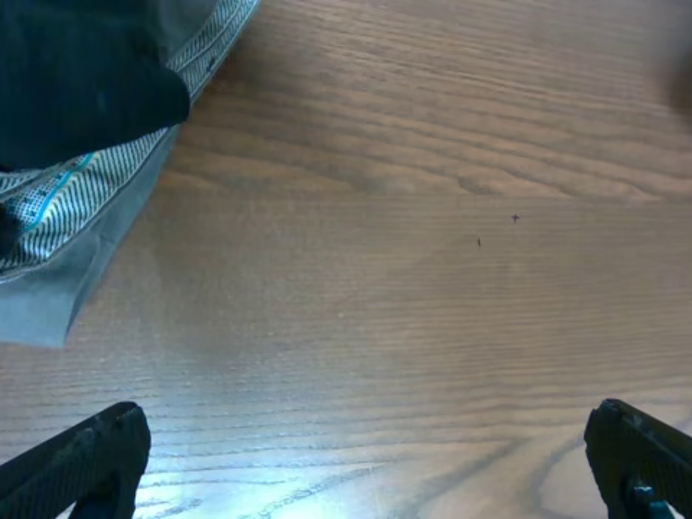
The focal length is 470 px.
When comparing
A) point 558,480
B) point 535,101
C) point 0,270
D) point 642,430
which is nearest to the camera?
point 642,430

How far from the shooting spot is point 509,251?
0.35 metres

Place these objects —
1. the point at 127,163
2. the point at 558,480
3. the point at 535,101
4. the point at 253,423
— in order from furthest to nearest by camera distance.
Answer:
1. the point at 535,101
2. the point at 558,480
3. the point at 253,423
4. the point at 127,163

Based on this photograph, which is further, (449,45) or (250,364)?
(449,45)

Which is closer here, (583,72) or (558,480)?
(558,480)

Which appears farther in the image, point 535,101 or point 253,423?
point 535,101

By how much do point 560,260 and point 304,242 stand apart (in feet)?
0.66

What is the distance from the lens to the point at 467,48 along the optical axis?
1.163 feet

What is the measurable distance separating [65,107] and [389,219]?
0.20 meters

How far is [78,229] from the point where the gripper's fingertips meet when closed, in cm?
16.8

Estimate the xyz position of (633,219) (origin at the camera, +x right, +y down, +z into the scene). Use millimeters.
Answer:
(245, -34, 385)

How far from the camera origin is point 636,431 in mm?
78

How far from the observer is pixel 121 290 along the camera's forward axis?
0.890ft

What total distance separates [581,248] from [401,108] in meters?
0.18

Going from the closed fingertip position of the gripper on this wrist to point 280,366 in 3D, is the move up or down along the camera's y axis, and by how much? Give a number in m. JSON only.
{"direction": "down", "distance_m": 0.032}

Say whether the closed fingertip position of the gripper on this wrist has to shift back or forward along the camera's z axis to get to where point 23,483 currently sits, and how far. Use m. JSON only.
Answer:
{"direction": "back", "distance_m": 0.031}

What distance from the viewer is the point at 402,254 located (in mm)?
322

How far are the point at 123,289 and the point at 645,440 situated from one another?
0.26m

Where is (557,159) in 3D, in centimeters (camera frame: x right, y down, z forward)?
(17.0, -8.1, 36.8)

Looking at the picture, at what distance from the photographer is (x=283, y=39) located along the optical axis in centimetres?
31.3

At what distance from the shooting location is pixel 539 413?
340 millimetres

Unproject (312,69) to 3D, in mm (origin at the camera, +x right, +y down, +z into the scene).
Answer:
(-23, -128, 317)

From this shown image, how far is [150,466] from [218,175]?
0.17 m

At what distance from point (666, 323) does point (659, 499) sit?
382 millimetres

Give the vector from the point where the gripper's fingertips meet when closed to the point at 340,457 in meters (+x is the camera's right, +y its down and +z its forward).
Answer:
(-0.007, 0.092, 0.202)

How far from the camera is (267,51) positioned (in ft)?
1.01

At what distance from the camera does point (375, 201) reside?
0.32m
